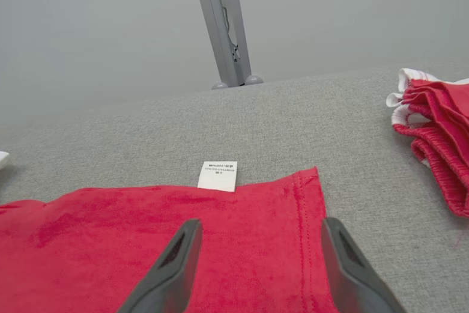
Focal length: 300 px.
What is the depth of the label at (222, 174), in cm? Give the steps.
True span ≈ 2.6 cm
Endpoints: (199, 173), (236, 176)
Span in pixels = √((236 - 199)² + (176 - 173)²) = 37 px
Distance from the camera = focal length · true span / span in pixels = 300 · 2.6 / 37 = 21.1 cm
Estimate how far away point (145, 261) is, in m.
0.182
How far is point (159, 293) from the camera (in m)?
0.076
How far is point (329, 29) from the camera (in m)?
0.550
